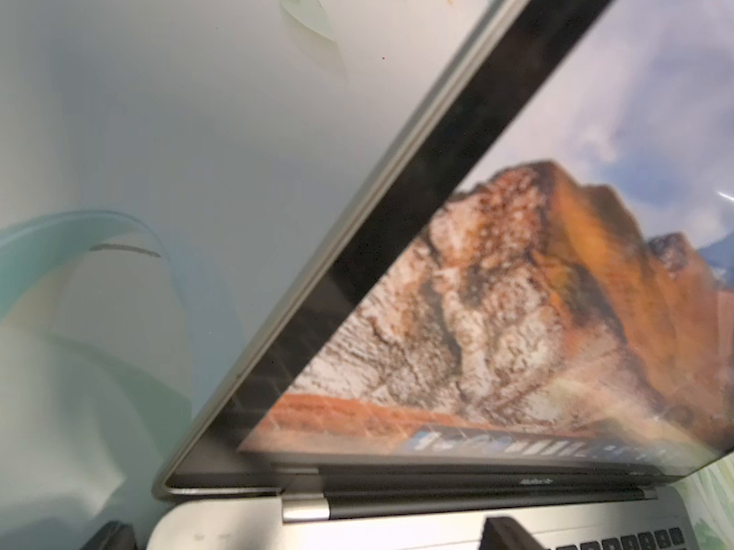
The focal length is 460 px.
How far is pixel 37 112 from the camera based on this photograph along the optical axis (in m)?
0.11

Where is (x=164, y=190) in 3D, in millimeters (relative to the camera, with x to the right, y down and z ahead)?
(-61, -23, 130)

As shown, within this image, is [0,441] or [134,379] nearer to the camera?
[0,441]

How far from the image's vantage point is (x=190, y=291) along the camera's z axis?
0.406 ft

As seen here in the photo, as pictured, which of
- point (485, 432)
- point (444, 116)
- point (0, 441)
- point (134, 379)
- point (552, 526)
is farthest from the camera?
point (552, 526)

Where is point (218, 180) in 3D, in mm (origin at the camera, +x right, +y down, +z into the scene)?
(-50, -29, 145)

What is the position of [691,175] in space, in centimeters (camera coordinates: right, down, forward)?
(5.3, -1.5, 8.3)

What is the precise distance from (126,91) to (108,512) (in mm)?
111

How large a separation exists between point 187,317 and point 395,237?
77mm

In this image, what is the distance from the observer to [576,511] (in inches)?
7.91

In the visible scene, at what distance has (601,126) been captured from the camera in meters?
0.07

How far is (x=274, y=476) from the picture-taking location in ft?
0.35

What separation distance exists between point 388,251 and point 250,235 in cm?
8.8

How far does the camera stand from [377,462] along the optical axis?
120 mm

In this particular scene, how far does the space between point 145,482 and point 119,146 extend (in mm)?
86

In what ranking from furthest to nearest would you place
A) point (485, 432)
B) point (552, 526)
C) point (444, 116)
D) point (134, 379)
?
point (552, 526)
point (485, 432)
point (134, 379)
point (444, 116)

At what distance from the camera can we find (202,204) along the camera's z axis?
137mm

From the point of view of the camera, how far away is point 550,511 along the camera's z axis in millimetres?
188

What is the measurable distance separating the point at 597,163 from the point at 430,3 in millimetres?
302

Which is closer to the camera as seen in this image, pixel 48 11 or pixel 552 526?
pixel 48 11

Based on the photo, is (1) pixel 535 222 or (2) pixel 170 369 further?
(2) pixel 170 369

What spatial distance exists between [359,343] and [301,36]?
172 mm

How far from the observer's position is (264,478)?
0.10 metres
